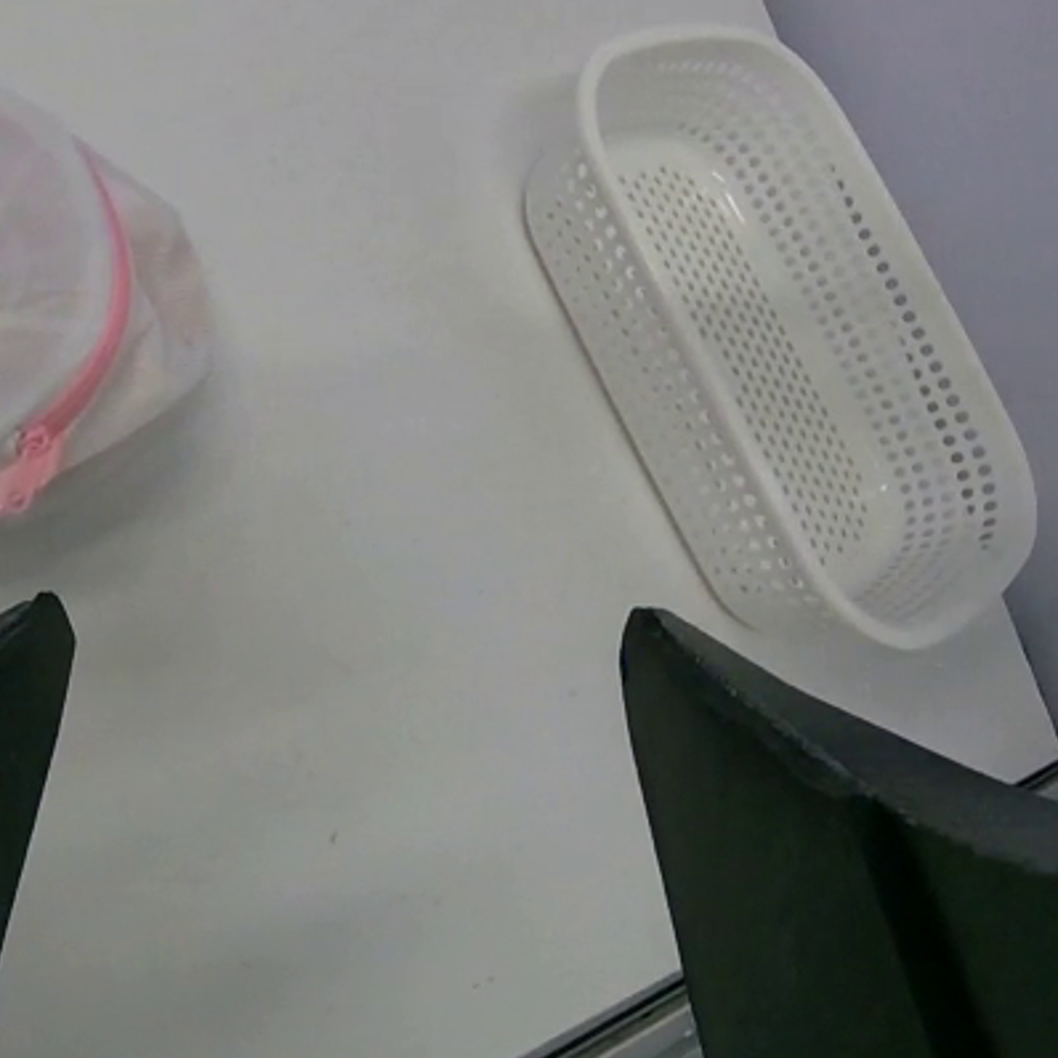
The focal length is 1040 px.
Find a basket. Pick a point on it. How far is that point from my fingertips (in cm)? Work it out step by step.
Where the fingertips would meet: at (342, 625), depth ≈ 14.9 cm
Basket: at (764, 320), depth ≈ 67.2 cm
Forward = object depth - fingertip depth = 67.2 - 14.9 = 52.3 cm
Right of the fingertips ≈ 25.2 cm
Down from the fingertips ≈ -13.5 cm
Total distance = √(forward² + right² + down²) = √(52.3² + 25.2² + (-13.5)²) = 59.6 cm
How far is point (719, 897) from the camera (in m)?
0.109
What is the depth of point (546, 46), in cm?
65.2
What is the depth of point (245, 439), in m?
0.459
